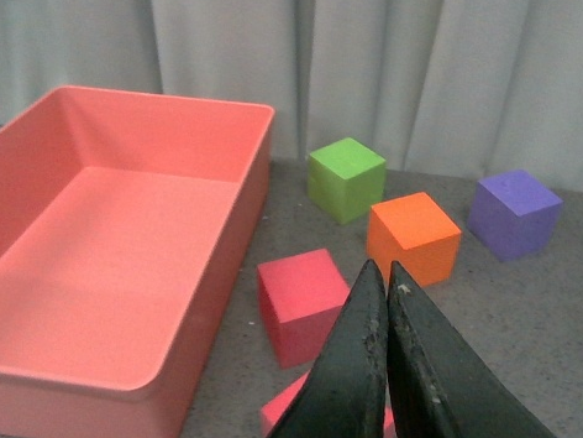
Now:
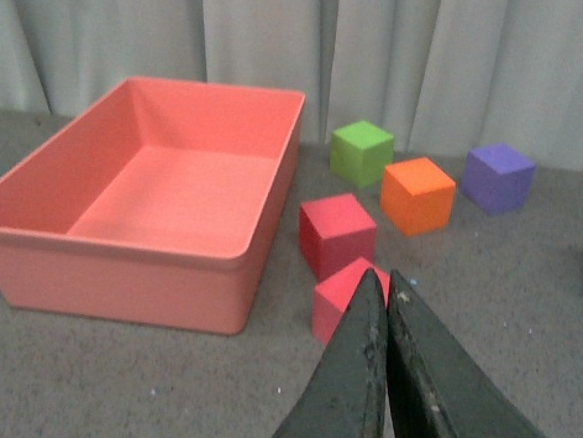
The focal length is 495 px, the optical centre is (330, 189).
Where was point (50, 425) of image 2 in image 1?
out of view
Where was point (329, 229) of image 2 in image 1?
[291, 307]
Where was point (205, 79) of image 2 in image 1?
[158, 82]
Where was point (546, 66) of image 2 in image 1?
[578, 72]
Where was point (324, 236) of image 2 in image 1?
[283, 319]
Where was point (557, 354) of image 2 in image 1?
out of view
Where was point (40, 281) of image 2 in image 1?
out of view
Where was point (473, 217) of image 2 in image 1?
[482, 264]
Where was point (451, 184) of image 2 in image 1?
[455, 232]
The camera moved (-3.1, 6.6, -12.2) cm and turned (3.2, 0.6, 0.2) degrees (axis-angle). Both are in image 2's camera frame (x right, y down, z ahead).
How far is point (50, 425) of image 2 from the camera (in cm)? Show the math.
In image 1: out of view, so can't triangulate
Estimated depth: about 35.7 cm
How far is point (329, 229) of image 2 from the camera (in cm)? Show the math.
In image 1: (291, 307)
Lens distortion: small
With the camera's turn undone = (291, 307) rotated by (-3.2, -0.6, -0.2) degrees = (286, 337)
Parallax in y = 337 - 229 = 108 px
Pixels from centre = 337 - 189 = 148 px
Depth = (focal length * move down - pixels from centre * move ahead) / parallax = (495 * 6.6 - 148 * (-12.2)) / 108 = (3267 - (-1805.6)) / 108 = 5072.6 / 108 = 47.0 cm
